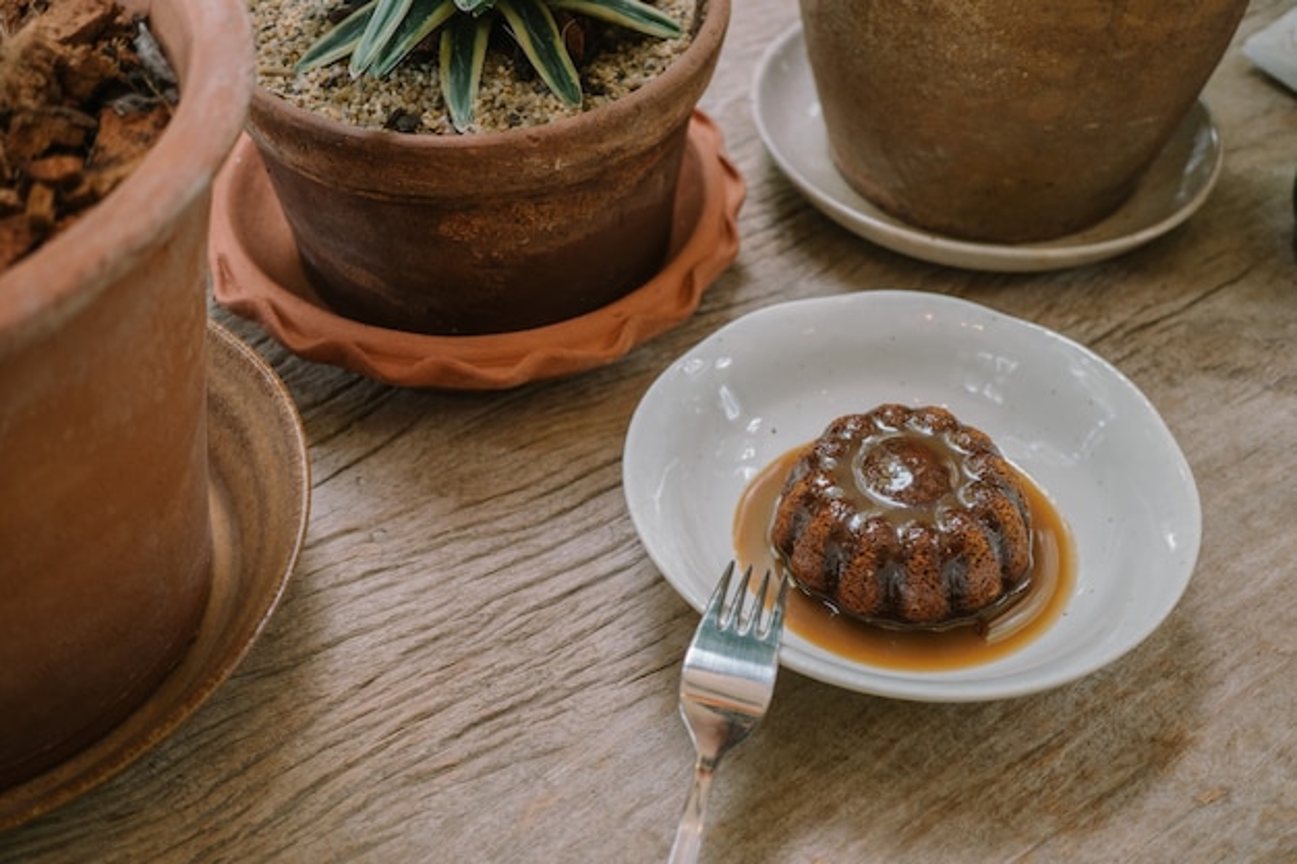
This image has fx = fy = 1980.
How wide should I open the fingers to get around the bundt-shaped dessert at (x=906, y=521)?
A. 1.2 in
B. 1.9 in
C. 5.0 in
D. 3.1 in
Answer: D
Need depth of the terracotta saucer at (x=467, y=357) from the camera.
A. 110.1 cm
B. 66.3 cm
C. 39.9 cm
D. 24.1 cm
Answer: B
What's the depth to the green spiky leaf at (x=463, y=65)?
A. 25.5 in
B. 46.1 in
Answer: A
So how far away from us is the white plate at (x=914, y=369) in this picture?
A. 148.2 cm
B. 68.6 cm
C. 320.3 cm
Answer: B
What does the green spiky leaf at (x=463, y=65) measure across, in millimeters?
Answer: 14 mm
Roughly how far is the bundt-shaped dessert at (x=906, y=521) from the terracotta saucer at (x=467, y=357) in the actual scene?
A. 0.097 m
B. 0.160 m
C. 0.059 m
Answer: B
